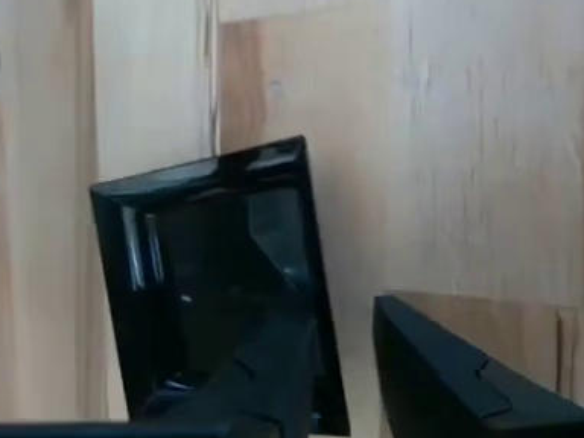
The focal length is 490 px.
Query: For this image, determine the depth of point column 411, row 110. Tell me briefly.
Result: Seen from the camera, point column 411, row 110 lies at a depth of 10.1 centimetres.
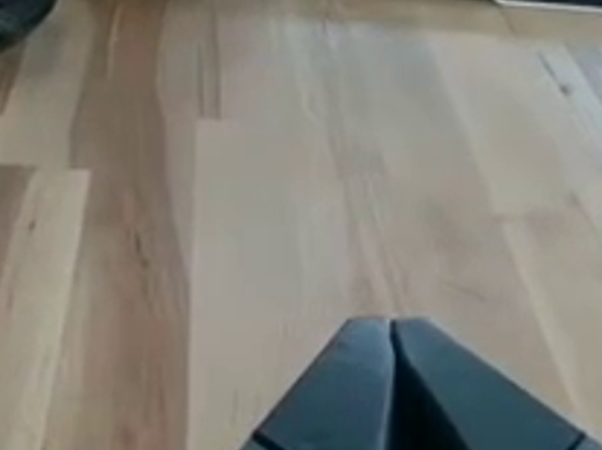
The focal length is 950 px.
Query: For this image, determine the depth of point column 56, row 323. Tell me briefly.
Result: Seen from the camera, point column 56, row 323 lies at a depth of 33.3 centimetres.
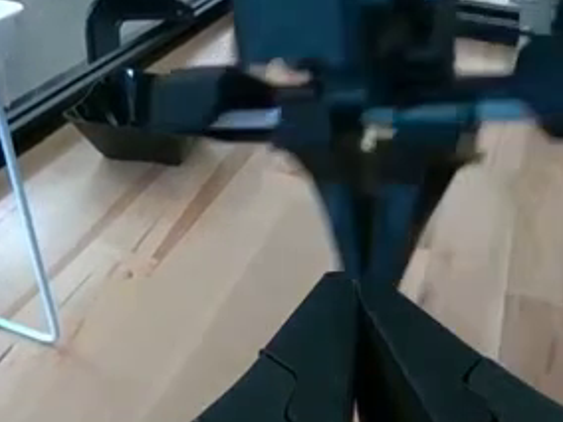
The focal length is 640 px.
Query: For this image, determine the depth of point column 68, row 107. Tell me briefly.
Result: Seen from the camera, point column 68, row 107 lies at a depth of 48.1 centimetres.
